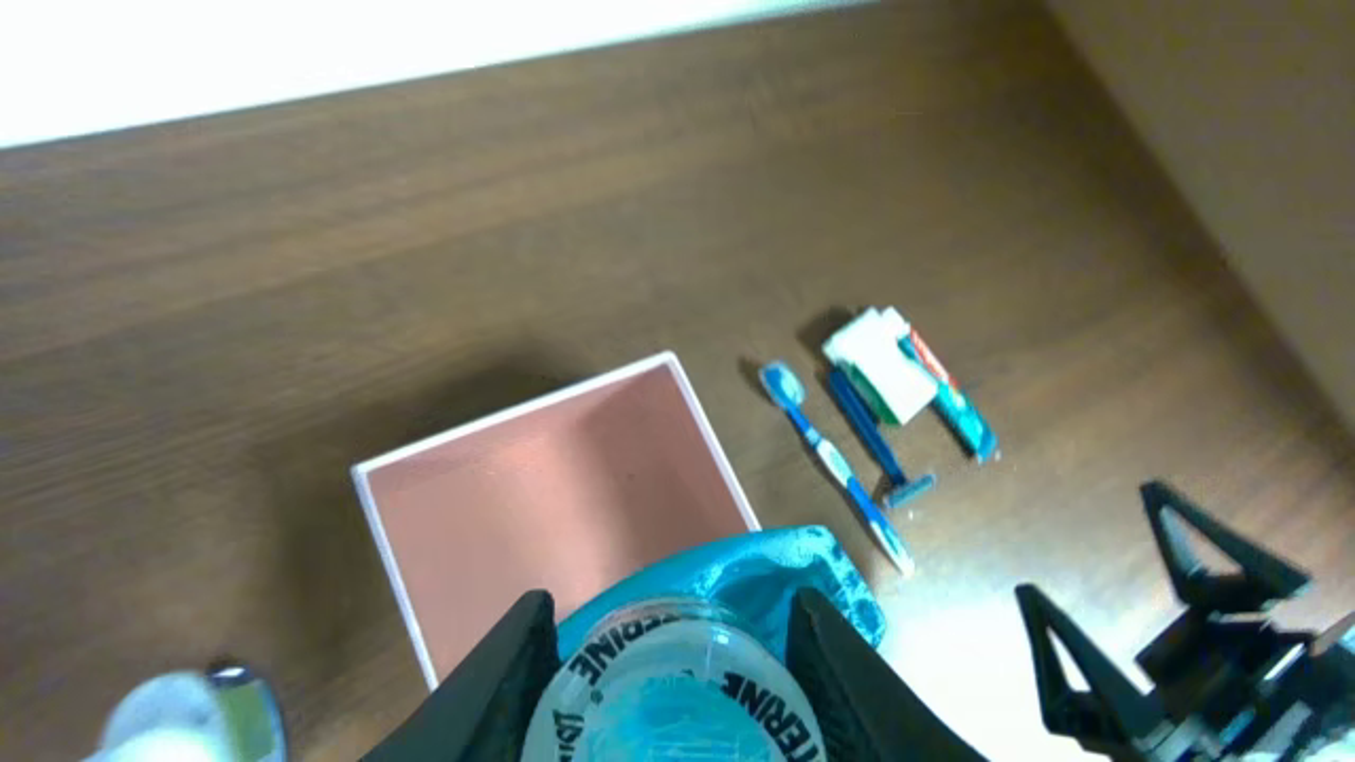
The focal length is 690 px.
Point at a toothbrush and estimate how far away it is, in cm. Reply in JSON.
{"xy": [784, 388], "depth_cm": 52.3}
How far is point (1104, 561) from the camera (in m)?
0.576
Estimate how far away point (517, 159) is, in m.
0.549
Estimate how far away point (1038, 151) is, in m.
0.736
